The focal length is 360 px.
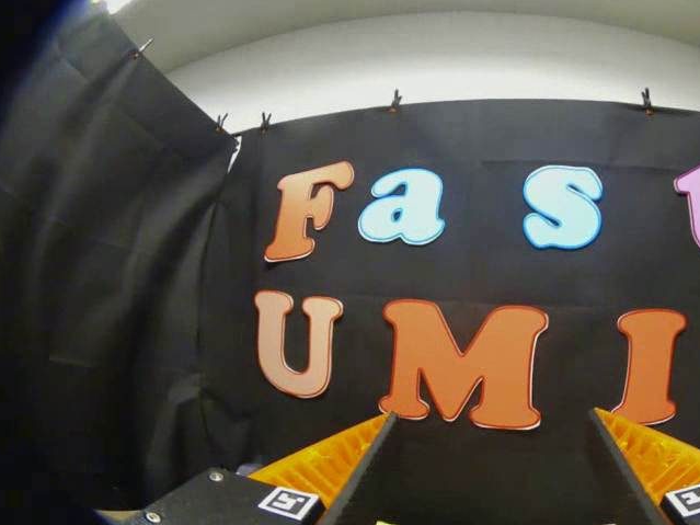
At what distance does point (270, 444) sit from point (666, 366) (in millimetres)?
1119

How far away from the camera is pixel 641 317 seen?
583 mm

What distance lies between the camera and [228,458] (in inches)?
40.29

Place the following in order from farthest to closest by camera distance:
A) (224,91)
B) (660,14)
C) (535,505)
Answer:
(224,91) > (660,14) > (535,505)

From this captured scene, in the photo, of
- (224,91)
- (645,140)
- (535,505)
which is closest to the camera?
(535,505)

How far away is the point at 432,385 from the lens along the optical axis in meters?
0.751

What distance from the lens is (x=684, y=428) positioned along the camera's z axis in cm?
44.7

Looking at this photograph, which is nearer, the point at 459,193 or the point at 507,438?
the point at 507,438

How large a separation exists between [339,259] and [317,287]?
108mm

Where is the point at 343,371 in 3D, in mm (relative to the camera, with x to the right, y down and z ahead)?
(-32, 306, 878)

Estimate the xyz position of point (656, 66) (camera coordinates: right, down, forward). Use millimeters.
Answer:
(1735, -1526, 1329)

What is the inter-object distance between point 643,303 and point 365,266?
70.1 cm

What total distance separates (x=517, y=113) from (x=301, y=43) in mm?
2288

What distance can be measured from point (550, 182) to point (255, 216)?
970 millimetres

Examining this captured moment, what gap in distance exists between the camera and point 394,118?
1.150 metres

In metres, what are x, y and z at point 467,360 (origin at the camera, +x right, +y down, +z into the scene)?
(0.246, 0.248, 0.734)

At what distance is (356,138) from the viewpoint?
1187mm

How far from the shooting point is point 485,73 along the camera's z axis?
170.4cm

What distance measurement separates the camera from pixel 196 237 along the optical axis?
4.039 feet

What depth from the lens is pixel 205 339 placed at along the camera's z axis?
1.150 metres

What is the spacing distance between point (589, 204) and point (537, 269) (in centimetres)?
24.6

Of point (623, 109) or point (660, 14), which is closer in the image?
point (623, 109)

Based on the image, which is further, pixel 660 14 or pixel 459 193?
pixel 660 14
